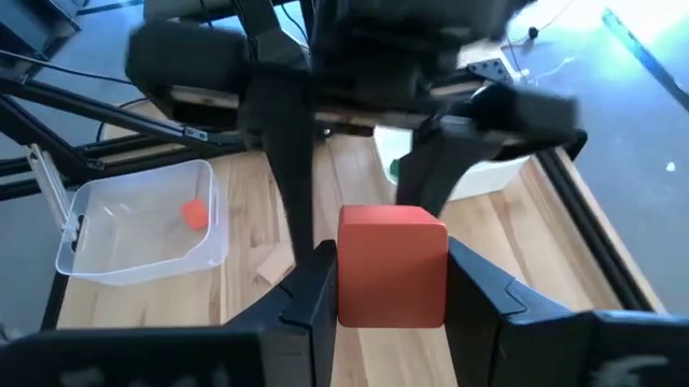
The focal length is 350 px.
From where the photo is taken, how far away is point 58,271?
51.4 centimetres

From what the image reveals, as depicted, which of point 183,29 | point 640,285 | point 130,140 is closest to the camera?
point 183,29

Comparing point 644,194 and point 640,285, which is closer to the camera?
point 640,285

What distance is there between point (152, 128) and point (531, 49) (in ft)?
6.587

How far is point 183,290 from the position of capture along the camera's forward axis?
48.2 centimetres

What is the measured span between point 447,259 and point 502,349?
1.23 inches

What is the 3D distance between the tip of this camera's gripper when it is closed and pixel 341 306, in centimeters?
2.2

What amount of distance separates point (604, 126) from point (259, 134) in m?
1.895

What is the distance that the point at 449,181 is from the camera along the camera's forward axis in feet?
0.507

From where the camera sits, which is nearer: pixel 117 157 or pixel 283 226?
pixel 283 226

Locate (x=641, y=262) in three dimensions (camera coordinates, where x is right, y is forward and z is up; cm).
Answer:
(105.5, 125.8, -25.1)

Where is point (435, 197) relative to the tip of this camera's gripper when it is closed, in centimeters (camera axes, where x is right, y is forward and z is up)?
(2.7, 4.6, 1.7)

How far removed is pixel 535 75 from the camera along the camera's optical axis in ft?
5.887

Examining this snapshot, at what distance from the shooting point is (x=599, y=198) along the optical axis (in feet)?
4.603

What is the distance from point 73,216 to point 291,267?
358mm

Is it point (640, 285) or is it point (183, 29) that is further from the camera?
point (640, 285)

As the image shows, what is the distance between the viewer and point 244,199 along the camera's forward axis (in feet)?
1.803

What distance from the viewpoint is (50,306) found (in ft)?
1.591

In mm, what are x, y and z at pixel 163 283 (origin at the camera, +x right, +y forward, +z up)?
(-267, 490, -126)

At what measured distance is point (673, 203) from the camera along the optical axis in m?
1.363

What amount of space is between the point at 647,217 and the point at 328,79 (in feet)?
5.496

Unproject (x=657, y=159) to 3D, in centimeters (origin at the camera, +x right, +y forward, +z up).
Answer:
(130.1, 146.9, 14.7)

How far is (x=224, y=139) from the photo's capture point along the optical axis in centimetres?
58.5

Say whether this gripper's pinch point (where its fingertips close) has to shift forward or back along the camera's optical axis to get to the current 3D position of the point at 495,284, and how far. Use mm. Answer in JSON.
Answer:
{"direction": "back", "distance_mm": 35}

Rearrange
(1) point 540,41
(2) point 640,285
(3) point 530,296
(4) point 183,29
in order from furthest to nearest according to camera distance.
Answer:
(1) point 540,41
(2) point 640,285
(4) point 183,29
(3) point 530,296

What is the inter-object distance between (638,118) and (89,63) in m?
3.071

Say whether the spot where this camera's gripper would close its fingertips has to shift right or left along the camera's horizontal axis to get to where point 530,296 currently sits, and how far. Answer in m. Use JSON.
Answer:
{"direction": "right", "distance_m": 0.025}
